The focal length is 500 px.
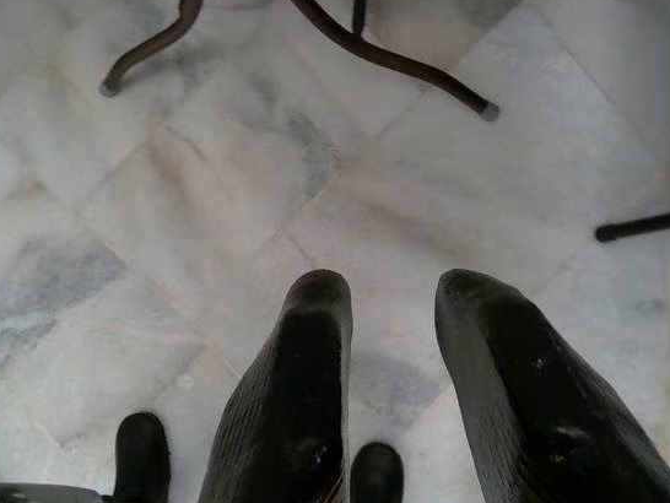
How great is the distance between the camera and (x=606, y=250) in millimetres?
669

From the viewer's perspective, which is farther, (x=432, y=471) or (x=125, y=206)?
(x=125, y=206)

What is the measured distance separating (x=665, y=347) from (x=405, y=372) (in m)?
0.339

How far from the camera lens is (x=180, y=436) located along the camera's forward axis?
668 mm

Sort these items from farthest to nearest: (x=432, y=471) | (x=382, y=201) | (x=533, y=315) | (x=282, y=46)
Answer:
1. (x=282, y=46)
2. (x=382, y=201)
3. (x=432, y=471)
4. (x=533, y=315)

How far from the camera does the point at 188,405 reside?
67.7cm

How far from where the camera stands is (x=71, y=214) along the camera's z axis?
774 millimetres

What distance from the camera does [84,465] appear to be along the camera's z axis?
0.674m

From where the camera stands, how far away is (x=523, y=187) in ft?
2.295

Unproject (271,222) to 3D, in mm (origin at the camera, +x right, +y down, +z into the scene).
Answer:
(-92, -41, 728)

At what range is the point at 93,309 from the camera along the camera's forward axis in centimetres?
72.8

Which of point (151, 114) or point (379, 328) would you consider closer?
point (379, 328)

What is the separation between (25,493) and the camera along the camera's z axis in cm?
39.5

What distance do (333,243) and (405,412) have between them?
9.82 inches

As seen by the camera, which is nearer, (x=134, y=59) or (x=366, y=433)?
(x=366, y=433)

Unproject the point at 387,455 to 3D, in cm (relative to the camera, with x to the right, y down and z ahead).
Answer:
(6.6, 25.7, 62.1)

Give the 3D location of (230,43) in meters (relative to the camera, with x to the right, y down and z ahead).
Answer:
(-0.172, -0.342, 0.820)

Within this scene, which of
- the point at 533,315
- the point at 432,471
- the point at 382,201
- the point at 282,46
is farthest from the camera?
the point at 282,46

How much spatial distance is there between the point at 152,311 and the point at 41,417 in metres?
0.211

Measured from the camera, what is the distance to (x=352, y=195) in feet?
2.374

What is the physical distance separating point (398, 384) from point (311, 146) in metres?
0.367

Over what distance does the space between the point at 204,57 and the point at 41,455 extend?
0.645 metres

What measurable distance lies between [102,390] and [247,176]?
368mm
